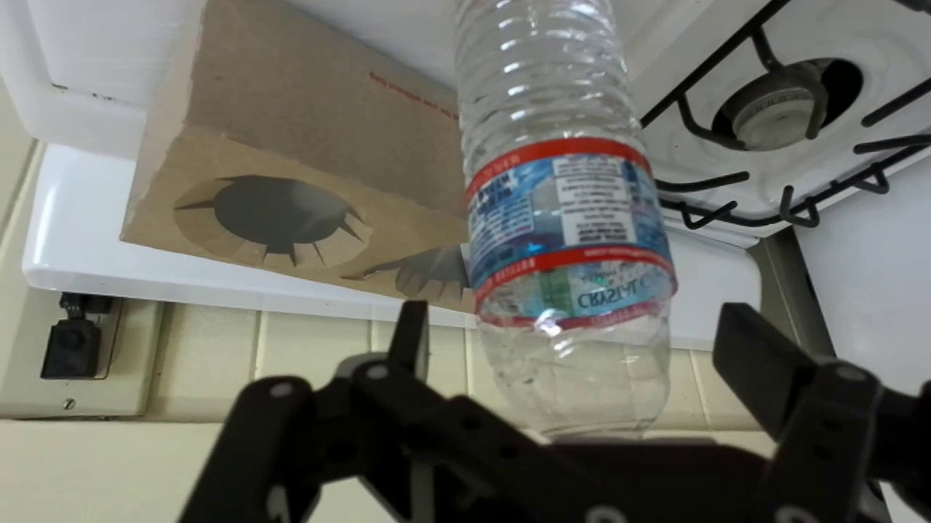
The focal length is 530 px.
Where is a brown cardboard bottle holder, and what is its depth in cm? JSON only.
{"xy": [250, 164], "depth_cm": 19.3}
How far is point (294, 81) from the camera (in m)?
0.20
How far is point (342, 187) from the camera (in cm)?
20.9
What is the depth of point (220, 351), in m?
0.38
